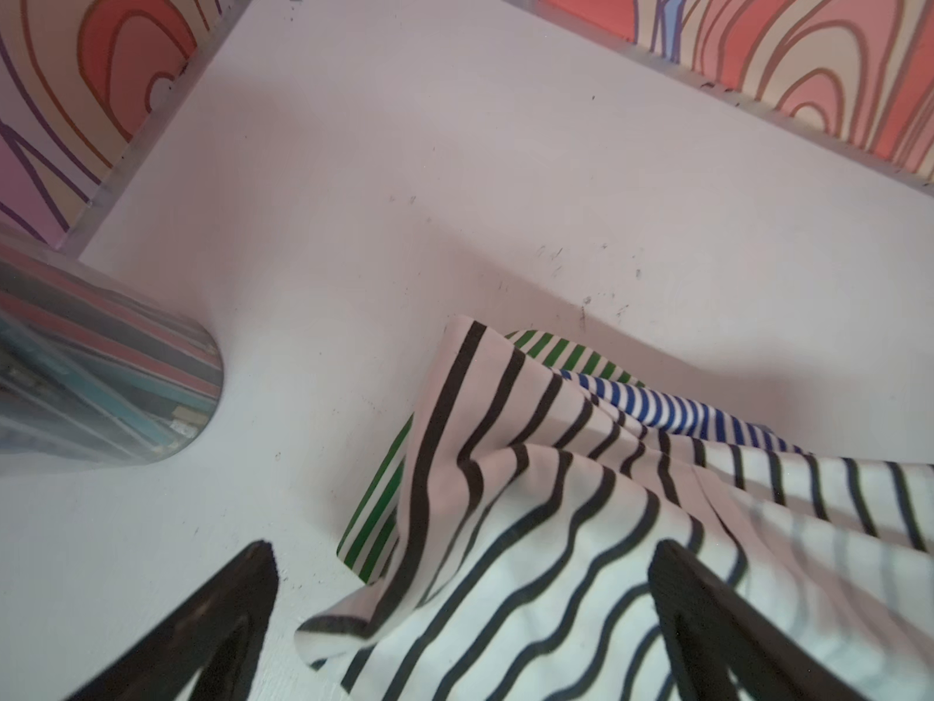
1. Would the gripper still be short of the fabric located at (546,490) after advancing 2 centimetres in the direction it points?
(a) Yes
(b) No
(a) Yes
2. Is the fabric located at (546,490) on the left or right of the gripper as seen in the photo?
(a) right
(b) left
(a) right
